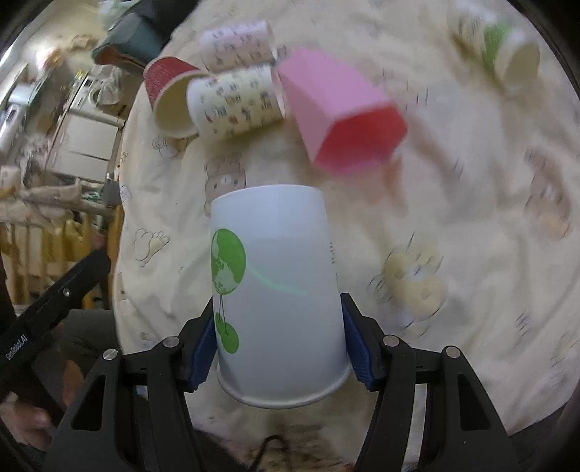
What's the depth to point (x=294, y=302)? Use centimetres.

8.1 cm

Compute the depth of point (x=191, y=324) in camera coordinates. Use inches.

3.4 in

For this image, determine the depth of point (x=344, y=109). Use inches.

3.8 in

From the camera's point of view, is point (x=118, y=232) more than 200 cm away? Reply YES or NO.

NO

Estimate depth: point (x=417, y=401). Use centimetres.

10.3 cm

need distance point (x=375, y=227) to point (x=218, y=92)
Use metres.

0.157 m

